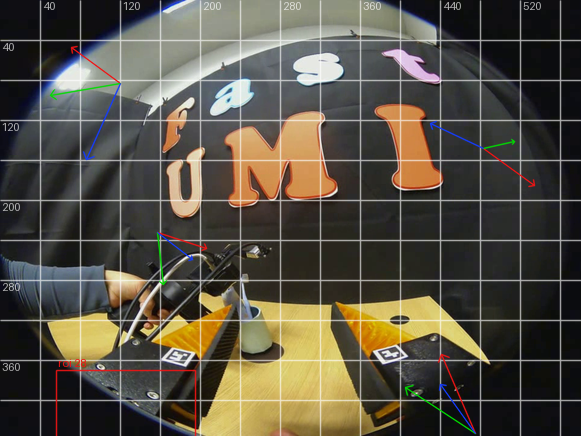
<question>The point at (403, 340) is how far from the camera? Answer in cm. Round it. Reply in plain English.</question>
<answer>Around 7 cm.</answer>
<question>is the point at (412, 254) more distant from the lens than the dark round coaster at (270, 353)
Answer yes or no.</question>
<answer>yes</answer>
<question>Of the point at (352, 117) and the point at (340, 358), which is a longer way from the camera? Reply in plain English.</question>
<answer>The point at (352, 117) is the farther one.</answer>
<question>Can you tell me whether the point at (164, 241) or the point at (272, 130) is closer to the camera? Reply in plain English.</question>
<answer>The point at (272, 130) is in front.</answer>
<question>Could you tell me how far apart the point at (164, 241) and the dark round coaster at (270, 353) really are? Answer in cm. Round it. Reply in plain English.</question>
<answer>Roughly 77 cm in a straight line.</answer>
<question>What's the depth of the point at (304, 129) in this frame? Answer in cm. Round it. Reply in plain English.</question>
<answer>Estimated at 50 cm.</answer>
